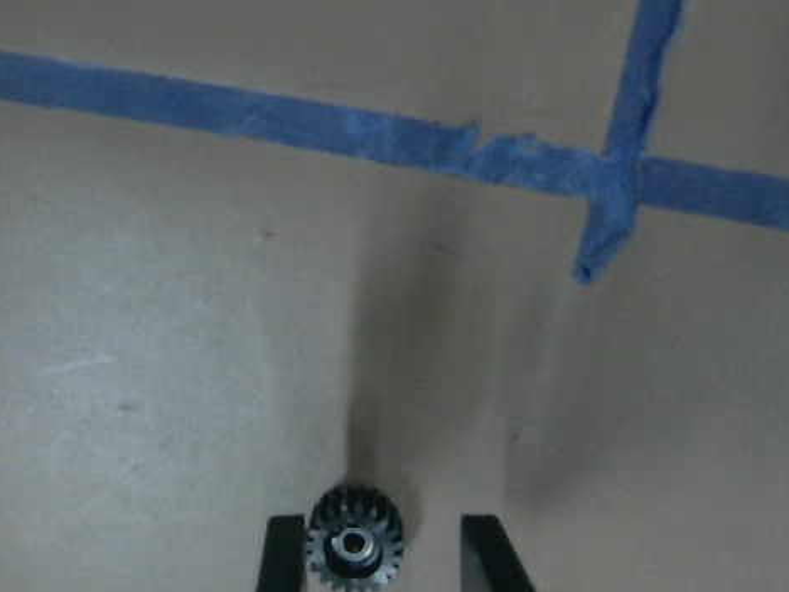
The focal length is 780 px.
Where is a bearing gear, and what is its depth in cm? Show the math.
Location: (356, 527)
Opposite edges: (354, 486), (354, 589)
Size in pixels = 589 − 486 = 103 px
Physical size ≈ 2.2 cm
Distance = focal length × physical size ÷ size in pixels = 780 × 2.2 ÷ 103 = 16.7 cm
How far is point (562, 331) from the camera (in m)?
0.17
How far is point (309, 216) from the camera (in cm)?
16.9
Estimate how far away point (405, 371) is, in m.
0.17
